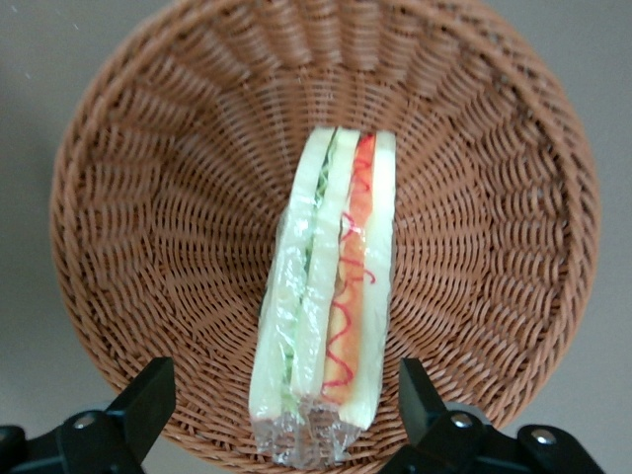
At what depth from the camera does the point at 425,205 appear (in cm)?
23.7

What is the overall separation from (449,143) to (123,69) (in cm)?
18.0

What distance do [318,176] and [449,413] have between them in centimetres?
12.3

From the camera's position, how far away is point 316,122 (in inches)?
8.92

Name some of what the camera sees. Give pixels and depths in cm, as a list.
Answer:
- sandwich (328,296): 16.2 cm
- basket (129,197): 22.9 cm

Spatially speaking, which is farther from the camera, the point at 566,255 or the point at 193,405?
the point at 193,405

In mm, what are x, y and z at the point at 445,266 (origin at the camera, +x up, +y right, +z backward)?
(-15, 82, -247)

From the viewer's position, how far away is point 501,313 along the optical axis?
23.9cm

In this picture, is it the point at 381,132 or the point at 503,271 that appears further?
the point at 503,271

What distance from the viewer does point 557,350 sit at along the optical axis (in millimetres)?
212

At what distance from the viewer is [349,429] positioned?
146 millimetres

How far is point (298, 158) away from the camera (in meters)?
0.232

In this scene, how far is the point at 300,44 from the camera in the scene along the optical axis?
205mm

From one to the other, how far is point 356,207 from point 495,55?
96 millimetres

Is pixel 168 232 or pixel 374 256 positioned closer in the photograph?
pixel 374 256

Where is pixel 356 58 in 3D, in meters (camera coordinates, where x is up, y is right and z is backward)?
(0.101, 0.021, -0.211)

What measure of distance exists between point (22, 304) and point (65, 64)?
0.552 ft

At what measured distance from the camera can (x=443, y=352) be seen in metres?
0.262
